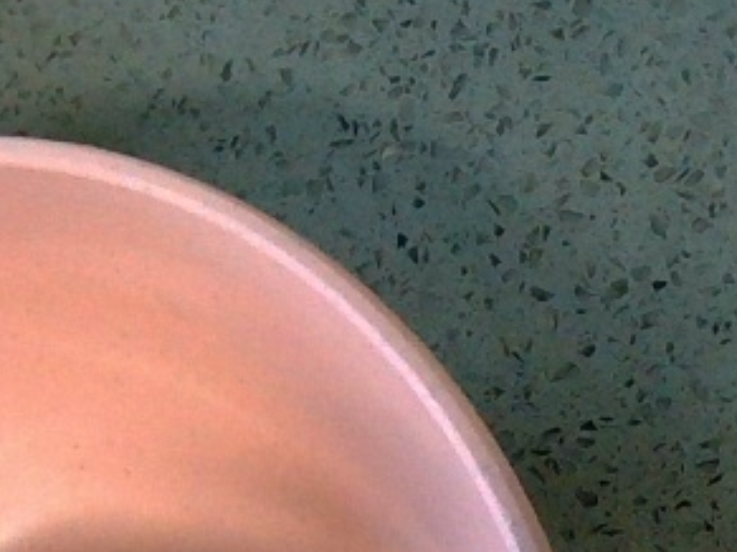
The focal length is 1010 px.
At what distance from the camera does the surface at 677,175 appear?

14.5 cm from the camera.

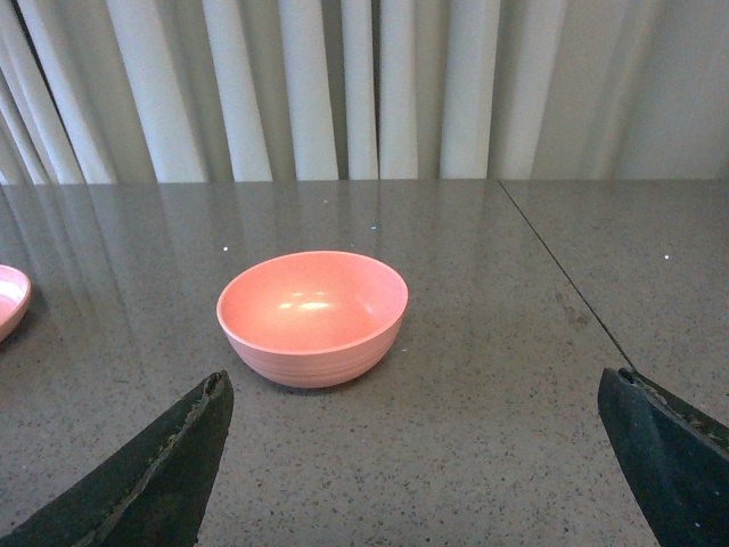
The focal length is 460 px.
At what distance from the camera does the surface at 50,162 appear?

71.5 cm from the camera.

